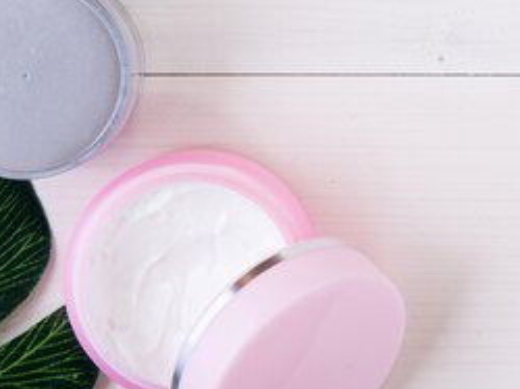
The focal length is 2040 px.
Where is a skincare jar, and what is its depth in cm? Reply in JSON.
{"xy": [30, 75], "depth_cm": 47.3}
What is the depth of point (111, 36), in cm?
47.6
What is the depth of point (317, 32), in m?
0.50
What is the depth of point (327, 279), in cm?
46.7
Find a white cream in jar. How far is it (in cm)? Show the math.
Location: (169, 269)
Endpoints: (98, 346), (238, 194)
Apparent size = √((238 − 98)² + (346 − 194)²) = 207 px
Real size ≈ 4.9 cm
Distance from the camera = focal length × real size / apparent size = 2040 × 4.9 / 207 = 48.3 cm
